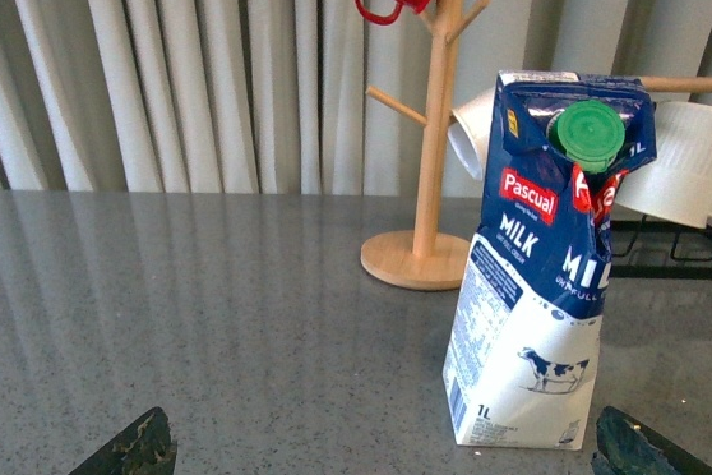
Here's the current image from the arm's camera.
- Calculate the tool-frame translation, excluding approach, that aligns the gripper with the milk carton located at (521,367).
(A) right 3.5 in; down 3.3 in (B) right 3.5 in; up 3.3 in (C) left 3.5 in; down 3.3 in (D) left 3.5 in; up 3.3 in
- (A)
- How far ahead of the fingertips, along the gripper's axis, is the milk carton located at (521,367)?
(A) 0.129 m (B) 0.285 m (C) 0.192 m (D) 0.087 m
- (A)
